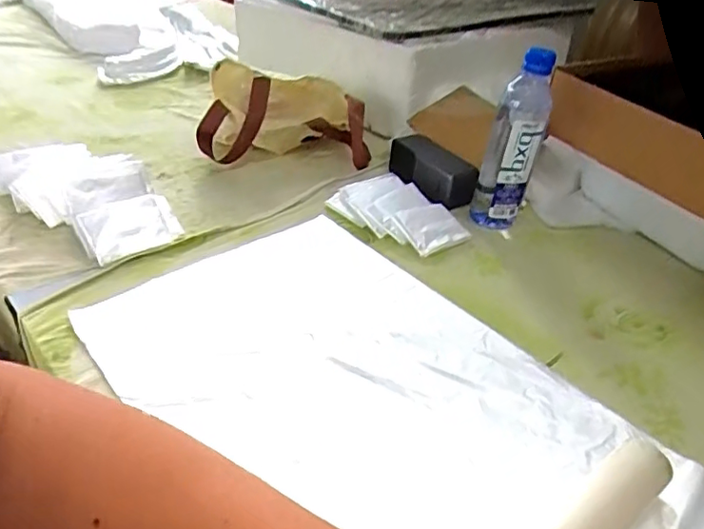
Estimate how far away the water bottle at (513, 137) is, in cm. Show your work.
Endpoints: (544, 47), (490, 229)
Real span ≈ 22.3 cm
Span in pixels = √((544 − 490)² + (229 − 47)²) = 190 px
Focal length ≈ 570 px
Distance = focal length × real span ÷ span in pixels = 570 × 22.3 ÷ 190 = 66.9 cm
